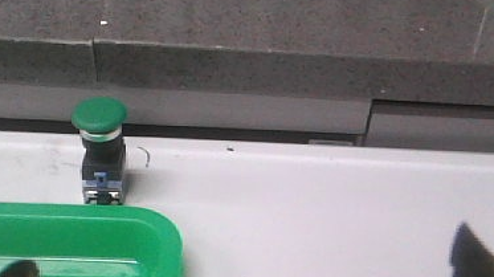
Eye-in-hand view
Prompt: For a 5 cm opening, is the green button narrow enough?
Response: yes

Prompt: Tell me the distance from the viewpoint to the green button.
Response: Along the camera's viewing axis, the green button is 46 cm out.

